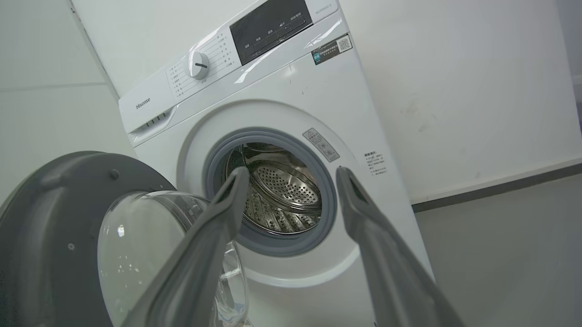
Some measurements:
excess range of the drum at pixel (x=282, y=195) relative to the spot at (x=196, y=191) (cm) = 35.5
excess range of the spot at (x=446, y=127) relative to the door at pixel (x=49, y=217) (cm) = 66.1
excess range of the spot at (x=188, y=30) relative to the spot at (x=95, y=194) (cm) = 75.6
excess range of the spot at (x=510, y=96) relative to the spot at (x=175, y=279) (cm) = 73.1
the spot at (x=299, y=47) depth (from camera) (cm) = 39.2
